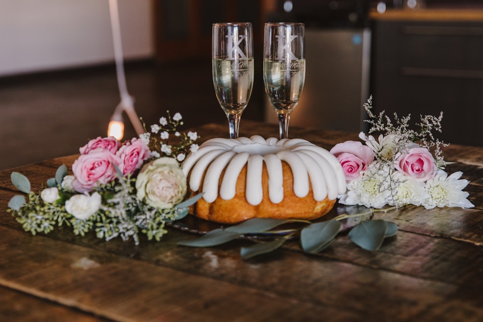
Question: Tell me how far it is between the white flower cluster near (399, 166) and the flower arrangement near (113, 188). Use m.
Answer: 0.42 metres

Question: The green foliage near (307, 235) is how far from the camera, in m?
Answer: 1.22 metres

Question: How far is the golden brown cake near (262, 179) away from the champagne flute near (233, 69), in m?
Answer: 0.22 metres

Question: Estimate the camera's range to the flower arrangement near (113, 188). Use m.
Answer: 1.30 metres

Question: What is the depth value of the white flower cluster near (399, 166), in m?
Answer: 1.38 metres

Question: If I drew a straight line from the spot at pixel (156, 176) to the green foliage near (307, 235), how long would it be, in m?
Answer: 0.22 metres

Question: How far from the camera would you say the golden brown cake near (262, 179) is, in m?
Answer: 1.27 metres

